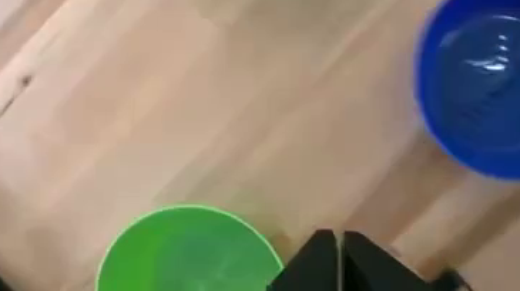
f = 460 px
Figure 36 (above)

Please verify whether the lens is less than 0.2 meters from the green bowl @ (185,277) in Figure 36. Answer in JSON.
{"result": false}
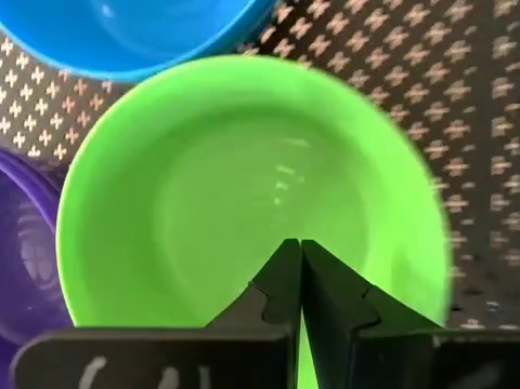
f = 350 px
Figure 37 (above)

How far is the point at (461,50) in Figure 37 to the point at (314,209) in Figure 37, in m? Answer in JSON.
{"result_m": 0.10}
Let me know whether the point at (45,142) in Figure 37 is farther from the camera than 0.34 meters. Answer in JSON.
{"result": false}
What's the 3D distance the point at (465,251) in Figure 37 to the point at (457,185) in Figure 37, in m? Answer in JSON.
{"result_m": 0.03}
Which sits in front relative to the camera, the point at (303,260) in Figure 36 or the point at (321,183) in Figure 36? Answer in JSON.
{"result": "point at (303,260) in Figure 36"}
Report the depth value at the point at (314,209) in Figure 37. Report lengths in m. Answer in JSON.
{"result_m": 0.14}
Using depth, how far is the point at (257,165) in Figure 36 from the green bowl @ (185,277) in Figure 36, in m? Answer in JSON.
{"result_m": 0.09}
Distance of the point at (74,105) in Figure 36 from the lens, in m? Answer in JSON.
{"result_m": 0.33}
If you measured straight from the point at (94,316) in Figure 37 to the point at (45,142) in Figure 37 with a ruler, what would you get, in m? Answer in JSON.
{"result_m": 0.12}
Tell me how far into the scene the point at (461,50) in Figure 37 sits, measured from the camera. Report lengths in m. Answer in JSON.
{"result_m": 0.15}
